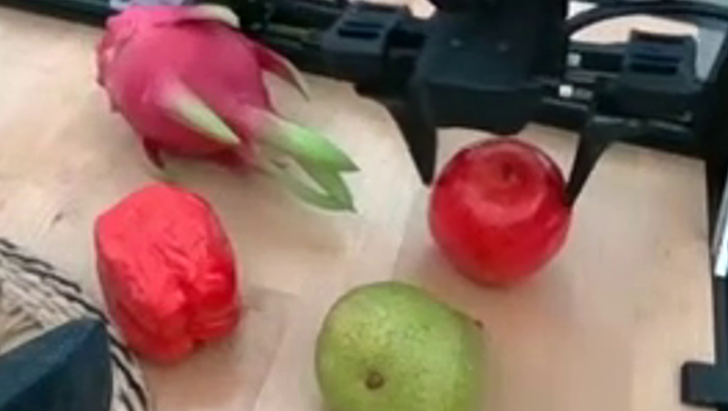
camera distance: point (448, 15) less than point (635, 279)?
Yes.
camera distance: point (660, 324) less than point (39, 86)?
Yes.
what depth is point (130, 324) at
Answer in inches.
Approximately 17.4 inches.
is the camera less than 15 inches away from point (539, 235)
No.
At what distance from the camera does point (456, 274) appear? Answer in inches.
I'd estimate 20.7 inches.
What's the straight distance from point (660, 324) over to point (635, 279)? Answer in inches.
1.3 inches or so.
